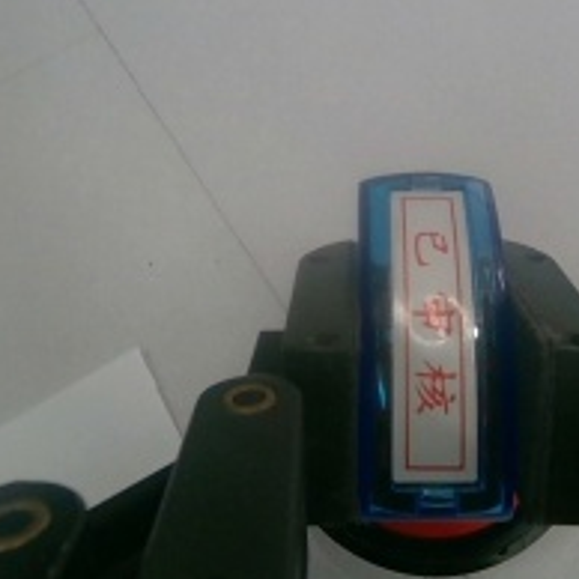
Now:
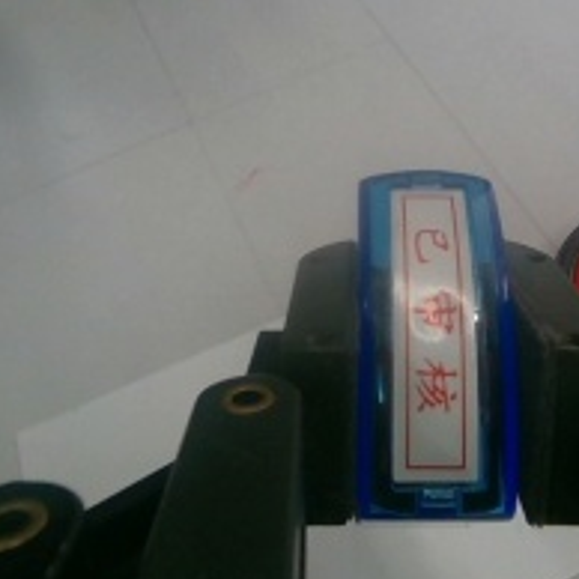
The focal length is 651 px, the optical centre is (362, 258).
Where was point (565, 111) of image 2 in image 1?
[319, 122]
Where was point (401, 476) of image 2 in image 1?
moved
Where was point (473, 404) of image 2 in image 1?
moved
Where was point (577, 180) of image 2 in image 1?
[329, 222]
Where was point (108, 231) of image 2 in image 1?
out of view
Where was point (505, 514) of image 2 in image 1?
on the gripper
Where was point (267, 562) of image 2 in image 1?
on the gripper
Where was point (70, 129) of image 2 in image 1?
out of view
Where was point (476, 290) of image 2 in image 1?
moved
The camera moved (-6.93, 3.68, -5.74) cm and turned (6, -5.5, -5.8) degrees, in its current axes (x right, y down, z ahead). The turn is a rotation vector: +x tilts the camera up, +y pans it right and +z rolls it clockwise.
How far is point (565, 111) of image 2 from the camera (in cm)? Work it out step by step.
Same point in image 1: (319, 122)
Lens distortion: small
With the camera's turn undone = (319, 122) rotated by (-6, 5.5, 5.8) degrees = (392, 191)
Parallax in x = 392 − 565 = -173 px
Pixels from centre = 392 − 362 = 30 px
Depth = (focal length × move right − pixels from centre × move ahead) ÷ parallax = (651 × (-6.93) − 30 × (-5.74)) ÷ (-173) = (-4511.43 − (-172.2)) ÷ (-173) = -4339.23 ÷ (-173) = 25.1 cm
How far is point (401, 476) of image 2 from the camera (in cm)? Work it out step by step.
Same point in image 1: it moved, so can't triangulate
Depth by eye ≈ 8.3 cm
